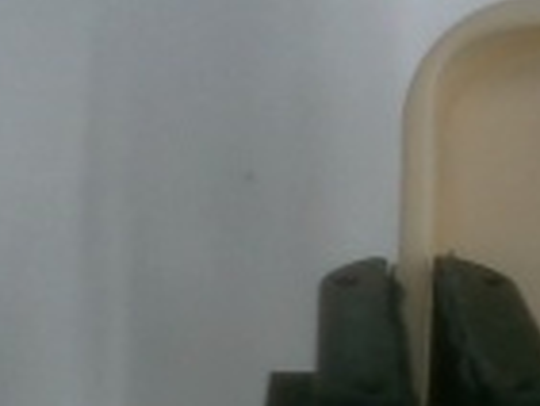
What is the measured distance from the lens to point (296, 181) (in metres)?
0.194

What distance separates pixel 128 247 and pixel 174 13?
56 mm

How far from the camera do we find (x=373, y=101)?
20.9 cm

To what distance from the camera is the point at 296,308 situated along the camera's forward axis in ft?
0.605

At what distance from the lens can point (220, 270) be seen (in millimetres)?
180

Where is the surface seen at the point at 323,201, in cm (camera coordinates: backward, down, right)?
(-19.5, 0.0, 1.3)

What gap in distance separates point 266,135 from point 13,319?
0.228 ft

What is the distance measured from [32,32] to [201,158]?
0.140ft

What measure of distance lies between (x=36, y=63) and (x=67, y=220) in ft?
0.111

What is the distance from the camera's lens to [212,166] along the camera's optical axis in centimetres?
18.6

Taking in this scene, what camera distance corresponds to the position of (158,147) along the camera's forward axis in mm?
183

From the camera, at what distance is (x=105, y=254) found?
171 mm

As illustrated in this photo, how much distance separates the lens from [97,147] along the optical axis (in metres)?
0.177

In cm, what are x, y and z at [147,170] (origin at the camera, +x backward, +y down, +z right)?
(-18.0, -0.7, -2.5)

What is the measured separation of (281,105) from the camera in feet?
0.651

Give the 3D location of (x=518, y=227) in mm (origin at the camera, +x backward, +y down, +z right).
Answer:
(-109, 3, 33)
